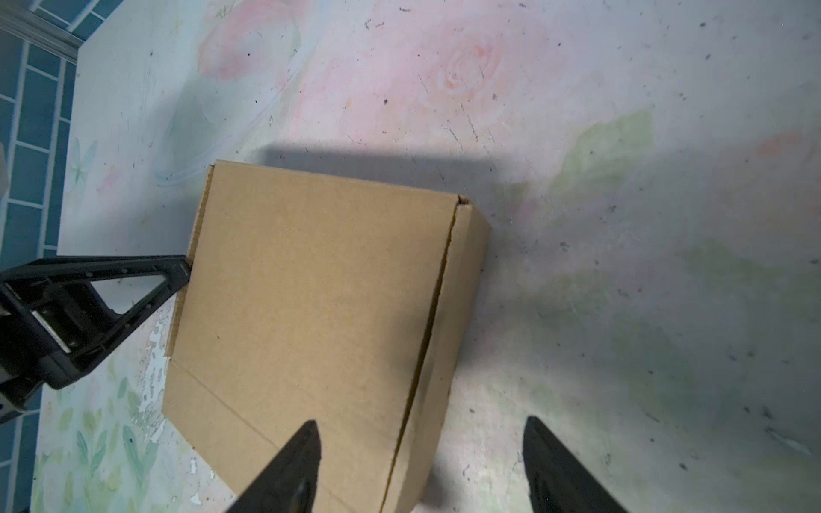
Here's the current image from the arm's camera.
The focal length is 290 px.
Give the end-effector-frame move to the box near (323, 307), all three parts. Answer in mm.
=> 47 mm left, 4 mm up, 63 mm forward
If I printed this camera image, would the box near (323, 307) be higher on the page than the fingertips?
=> yes
